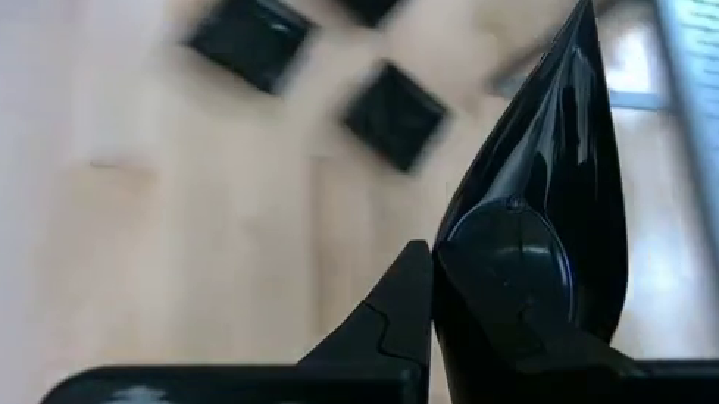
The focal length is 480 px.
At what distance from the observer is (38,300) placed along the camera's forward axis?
24.6 centimetres

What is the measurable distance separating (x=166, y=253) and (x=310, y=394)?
0.830 ft

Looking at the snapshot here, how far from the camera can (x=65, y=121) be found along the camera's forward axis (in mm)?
266

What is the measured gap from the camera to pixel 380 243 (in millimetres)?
309

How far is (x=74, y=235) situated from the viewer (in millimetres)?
256

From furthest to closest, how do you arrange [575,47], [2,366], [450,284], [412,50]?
[412,50]
[2,366]
[575,47]
[450,284]

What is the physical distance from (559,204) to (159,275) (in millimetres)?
216

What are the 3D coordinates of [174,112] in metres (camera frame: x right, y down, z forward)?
(-0.107, -0.052, 0.285)

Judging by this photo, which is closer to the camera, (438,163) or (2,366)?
(2,366)

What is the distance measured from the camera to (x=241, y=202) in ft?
0.940

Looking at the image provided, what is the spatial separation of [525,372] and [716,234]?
20.0cm

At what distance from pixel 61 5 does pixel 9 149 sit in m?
0.087

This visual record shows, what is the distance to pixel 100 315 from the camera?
0.829ft

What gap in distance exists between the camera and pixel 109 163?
268 mm

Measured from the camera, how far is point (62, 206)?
25.7 centimetres

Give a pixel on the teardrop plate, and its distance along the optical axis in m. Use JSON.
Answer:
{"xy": [538, 203], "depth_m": 0.123}

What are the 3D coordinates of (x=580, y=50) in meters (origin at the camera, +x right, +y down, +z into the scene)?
(0.059, -0.041, 0.123)

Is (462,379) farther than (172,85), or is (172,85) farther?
(172,85)
